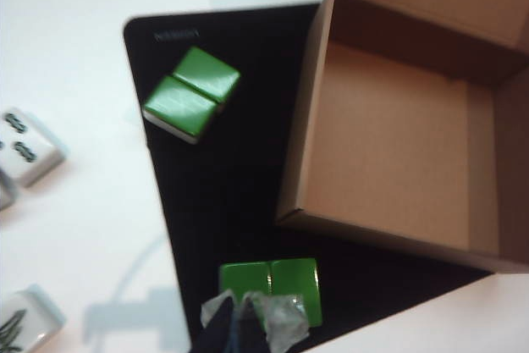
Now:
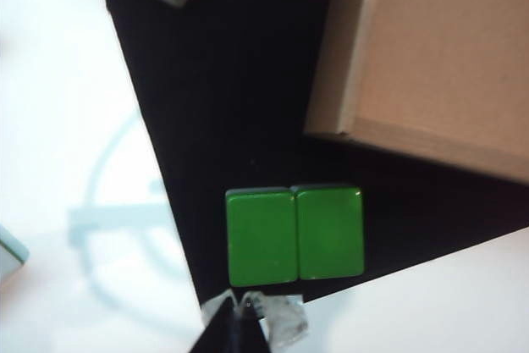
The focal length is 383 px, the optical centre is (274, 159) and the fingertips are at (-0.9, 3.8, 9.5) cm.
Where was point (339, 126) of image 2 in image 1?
[296, 204]
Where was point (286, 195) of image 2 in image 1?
[264, 263]
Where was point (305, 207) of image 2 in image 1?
[277, 271]
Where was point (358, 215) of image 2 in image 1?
[315, 279]
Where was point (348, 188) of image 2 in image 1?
[308, 258]
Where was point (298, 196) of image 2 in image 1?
[272, 265]
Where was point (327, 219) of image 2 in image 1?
[294, 281]
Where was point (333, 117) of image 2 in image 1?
[292, 201]
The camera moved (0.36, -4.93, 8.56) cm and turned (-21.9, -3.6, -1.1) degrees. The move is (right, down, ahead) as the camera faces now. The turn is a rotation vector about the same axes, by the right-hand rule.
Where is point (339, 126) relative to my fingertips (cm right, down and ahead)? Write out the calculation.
Same point in image 1: (296, 204)
Lens distortion: small
Corrected for the turn = (296, 204) rotated by (21.9, 3.6, 1.1) degrees = (322, 55)
Shift in y = 55 - 126 = -71 px
Pixels from centre = 55 - 159 = -104 px
Depth = (focal length * move down - pixels from centre * move ahead) / shift = (383 * (-4.93) - (-104) * 8.56) / (-71) = (-1888.19 - (-890.24)) / (-71) = -997.95 / (-71) = 14.1 cm
Right of the camera = (x - centre x) * depth / focal length = (339 - 274) * 14.1 / 383 = 2.4 cm
Down from the camera = (y - centre y) * depth / focal length = (126 - 159) * 14.1 / 383 = -1.2 cm
Offset = (right, down, depth) - fingertips = (2.4, -1.2, 14.1) - (-0.9, 3.8, 9.5) = (3.3, -5.0, 4.6) cm
Is that point where the fingertips would close? no
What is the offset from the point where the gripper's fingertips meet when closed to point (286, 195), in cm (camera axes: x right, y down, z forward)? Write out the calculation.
Same point in image 1: (264, 263)
Lens distortion: small
Corrected for the turn = (264, 263) rotated by (21.9, 3.6, 1.1) degrees = (288, 114)
Shift in y = 114 - 195 = -81 px
Pixels from centre = 114 - 159 = -45 px
Depth = (focal length * move down - pixels from centre * move ahead) / shift = (383 * (-4.93) - (-45) * 8.56) / (-81) = (-1888.19 - (-385.2)) / (-81) = -1502.99 / (-81) = 18.6 cm
Right of the camera = (x - centre x) * depth / focal length = (286 - 274) * 18.6 / 383 = 0.6 cm
Down from the camera = (y - centre y) * depth / focal length = (195 - 159) * 18.6 / 383 = 1.7 cm
Offset = (right, down, depth) - fingertips = (0.6, 1.7, 18.6) - (-0.9, 3.8, 9.5) = (1.5, -2.1, 9.1) cm
Is that point where the fingertips would close? no
